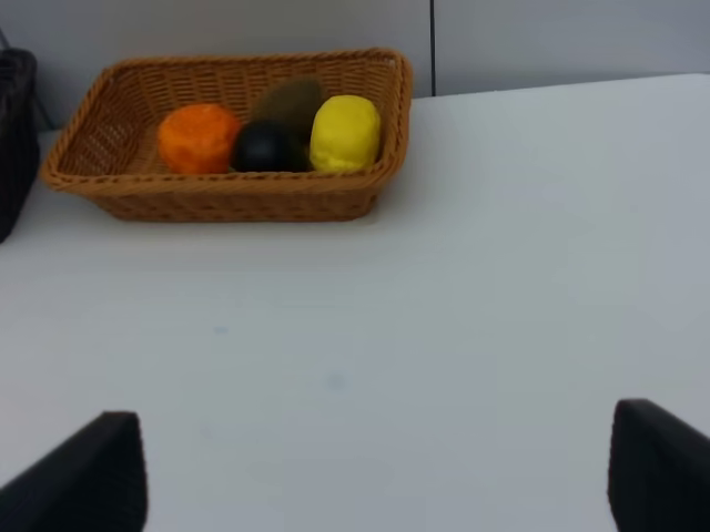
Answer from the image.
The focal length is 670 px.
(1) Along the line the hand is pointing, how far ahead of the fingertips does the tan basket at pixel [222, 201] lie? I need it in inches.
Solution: 16.5 inches
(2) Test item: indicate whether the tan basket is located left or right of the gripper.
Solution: left
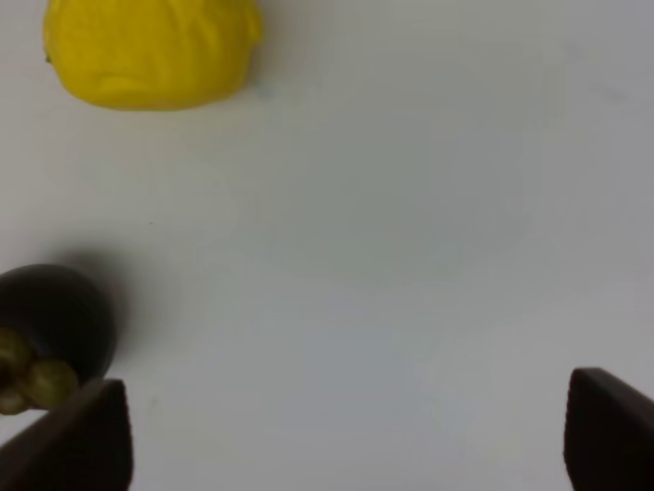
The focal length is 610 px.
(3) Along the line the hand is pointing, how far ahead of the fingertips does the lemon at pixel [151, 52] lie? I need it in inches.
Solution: 6.2 inches
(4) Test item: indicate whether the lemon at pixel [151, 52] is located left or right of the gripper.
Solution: left
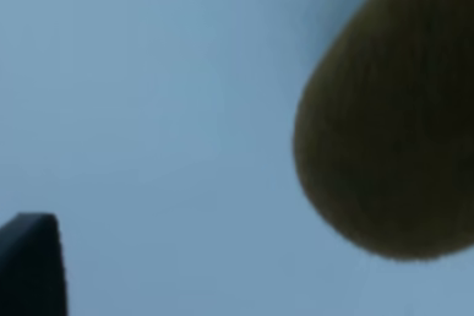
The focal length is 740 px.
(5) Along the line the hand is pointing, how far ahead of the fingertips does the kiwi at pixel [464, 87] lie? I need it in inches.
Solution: 1.1 inches
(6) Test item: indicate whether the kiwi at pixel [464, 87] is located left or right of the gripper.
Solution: right
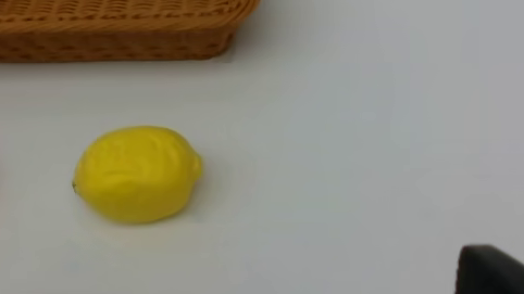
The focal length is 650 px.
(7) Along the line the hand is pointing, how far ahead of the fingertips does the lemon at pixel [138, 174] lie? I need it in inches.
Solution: 10.9 inches
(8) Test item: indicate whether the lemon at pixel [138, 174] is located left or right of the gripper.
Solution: left
